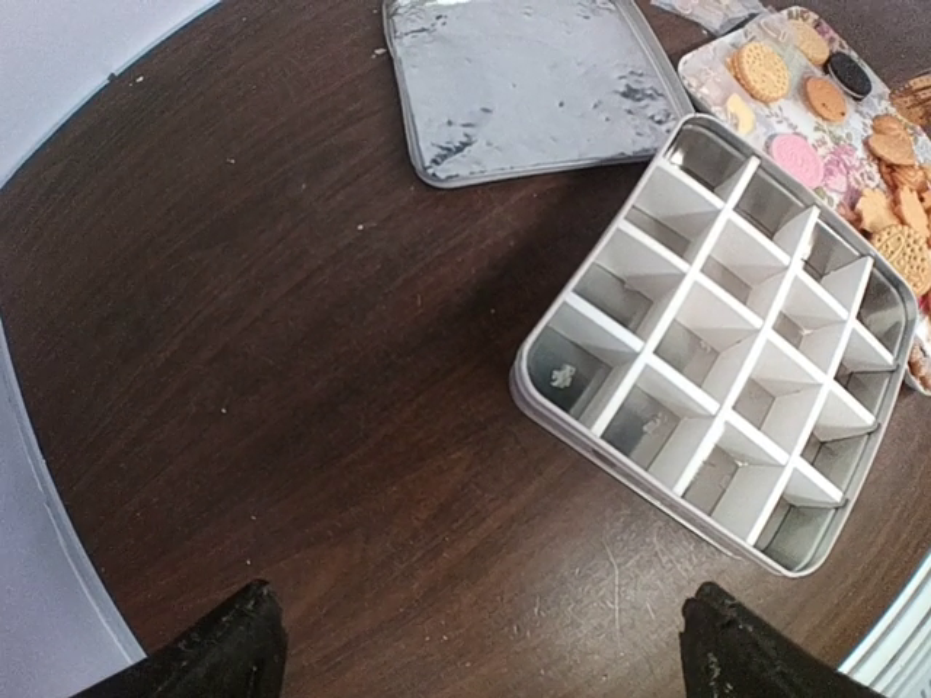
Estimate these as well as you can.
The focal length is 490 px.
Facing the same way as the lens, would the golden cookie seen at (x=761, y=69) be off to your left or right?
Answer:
right
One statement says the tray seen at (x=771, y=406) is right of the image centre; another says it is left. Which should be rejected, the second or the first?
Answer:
the second
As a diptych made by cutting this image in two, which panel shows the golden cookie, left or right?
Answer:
right
